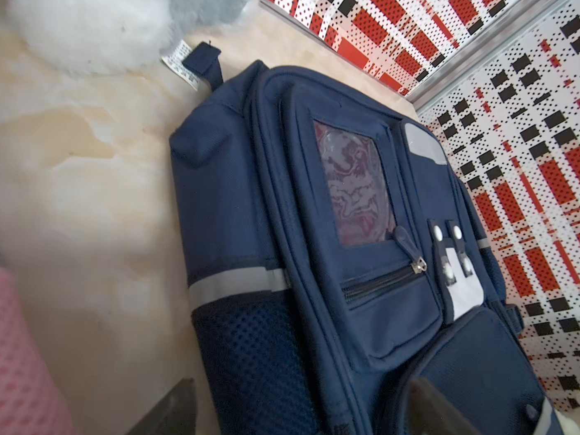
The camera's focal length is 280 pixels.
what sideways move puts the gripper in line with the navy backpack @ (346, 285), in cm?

Right by 2.7 cm.

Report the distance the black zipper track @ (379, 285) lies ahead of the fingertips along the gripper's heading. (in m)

Approximately 0.082 m.

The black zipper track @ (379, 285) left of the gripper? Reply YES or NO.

NO.

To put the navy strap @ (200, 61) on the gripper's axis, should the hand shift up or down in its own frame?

Up.

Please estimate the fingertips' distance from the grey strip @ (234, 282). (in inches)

Approximately 2.0 in.

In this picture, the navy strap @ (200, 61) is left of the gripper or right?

Left.

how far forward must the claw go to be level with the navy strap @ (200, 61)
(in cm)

Approximately 16.0 cm.

